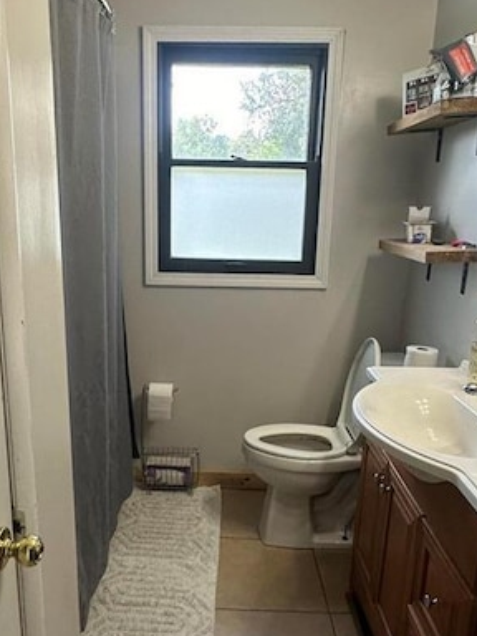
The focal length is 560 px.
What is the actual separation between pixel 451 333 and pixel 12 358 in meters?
1.74

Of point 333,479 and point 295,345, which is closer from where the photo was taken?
point 333,479

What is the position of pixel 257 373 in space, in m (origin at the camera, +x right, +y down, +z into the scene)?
(0.08, 0.29, 2.75)

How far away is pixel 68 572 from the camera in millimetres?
1212

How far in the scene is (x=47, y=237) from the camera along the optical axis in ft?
3.45

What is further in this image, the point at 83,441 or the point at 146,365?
the point at 146,365

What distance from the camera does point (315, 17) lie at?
8.16 ft

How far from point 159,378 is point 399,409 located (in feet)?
4.50

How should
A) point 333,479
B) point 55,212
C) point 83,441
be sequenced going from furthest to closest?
1. point 333,479
2. point 83,441
3. point 55,212

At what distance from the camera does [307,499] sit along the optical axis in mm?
2371

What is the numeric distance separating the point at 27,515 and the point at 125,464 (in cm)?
172

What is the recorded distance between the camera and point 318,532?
243 centimetres

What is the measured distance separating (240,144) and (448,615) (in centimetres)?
207

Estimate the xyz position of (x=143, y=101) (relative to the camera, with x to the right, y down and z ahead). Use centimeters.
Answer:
(-43, -94, 253)

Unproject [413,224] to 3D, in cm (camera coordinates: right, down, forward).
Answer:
(68, -36, 229)

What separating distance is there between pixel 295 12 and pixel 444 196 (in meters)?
1.01

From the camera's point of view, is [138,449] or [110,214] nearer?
[110,214]

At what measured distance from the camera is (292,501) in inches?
93.8

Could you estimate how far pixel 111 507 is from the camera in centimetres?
221

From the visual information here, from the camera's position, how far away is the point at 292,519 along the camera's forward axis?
239 cm

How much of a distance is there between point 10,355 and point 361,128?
2128 mm

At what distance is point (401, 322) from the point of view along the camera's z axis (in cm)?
269

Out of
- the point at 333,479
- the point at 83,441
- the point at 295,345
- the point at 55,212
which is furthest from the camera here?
the point at 295,345
